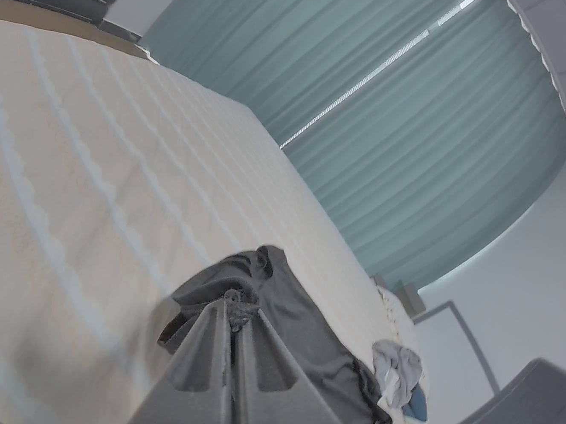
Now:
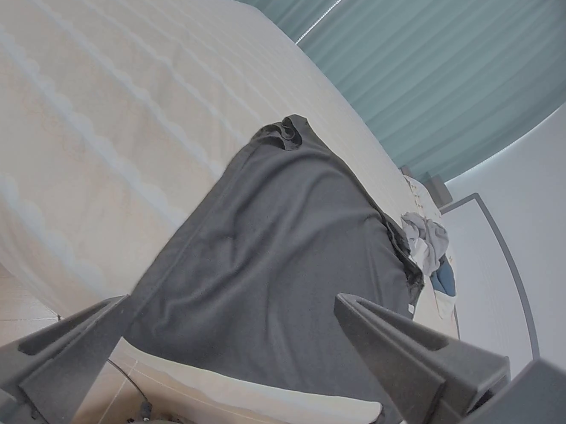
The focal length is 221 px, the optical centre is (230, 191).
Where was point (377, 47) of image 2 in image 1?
[360, 157]
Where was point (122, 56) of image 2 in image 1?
[49, 178]
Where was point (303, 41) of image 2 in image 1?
[289, 144]
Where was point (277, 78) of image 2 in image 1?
[253, 199]
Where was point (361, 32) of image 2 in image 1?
[347, 141]
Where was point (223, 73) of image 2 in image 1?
[186, 202]
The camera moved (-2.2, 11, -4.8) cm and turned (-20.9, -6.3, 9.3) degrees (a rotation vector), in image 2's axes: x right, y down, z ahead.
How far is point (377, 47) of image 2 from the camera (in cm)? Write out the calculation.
Match in image 1: (360, 157)
Lens distortion: too large to triangulate
Estimated depth ≈ 114.9 cm
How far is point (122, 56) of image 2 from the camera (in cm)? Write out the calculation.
Match in image 1: (49, 178)
Lens distortion: too large to triangulate
Estimated depth ≈ 21.8 cm
